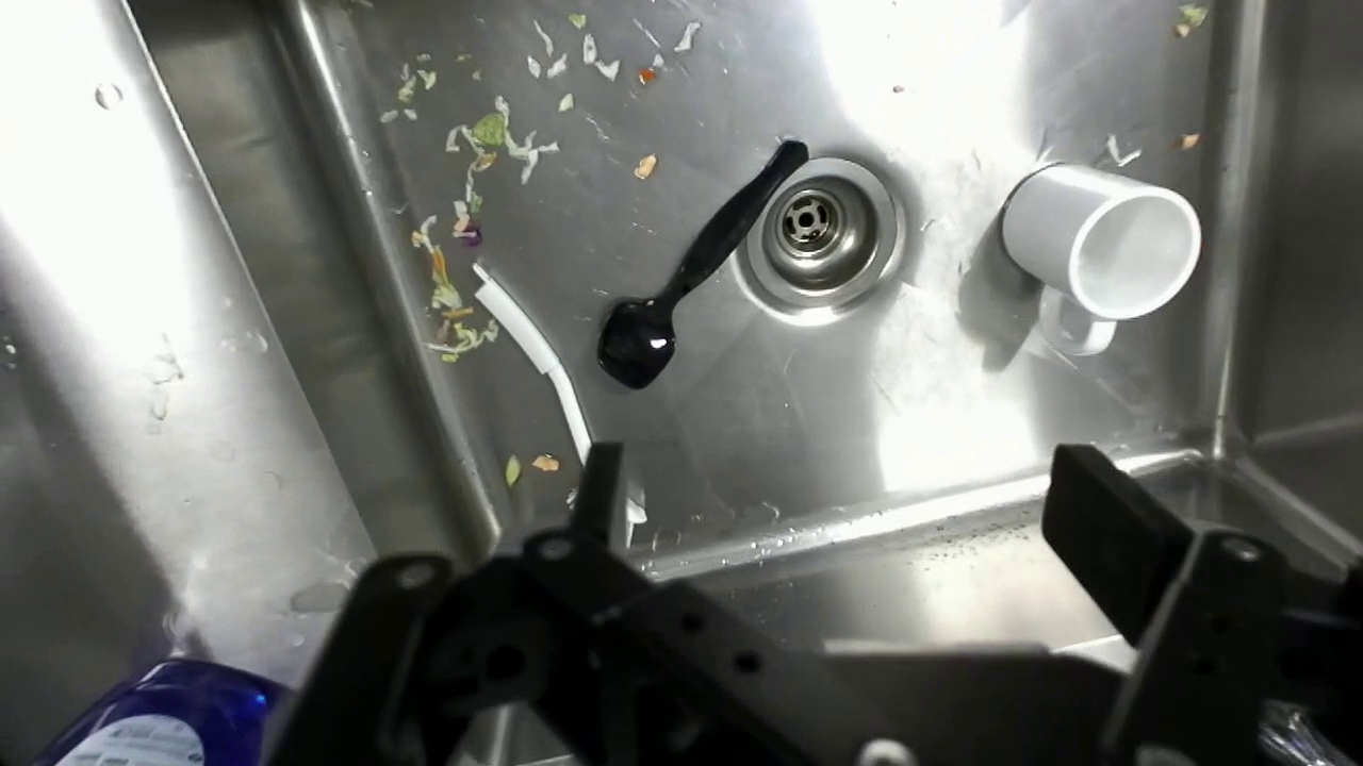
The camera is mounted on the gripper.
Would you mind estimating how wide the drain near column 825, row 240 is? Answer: 12 cm
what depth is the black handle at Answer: 57 cm
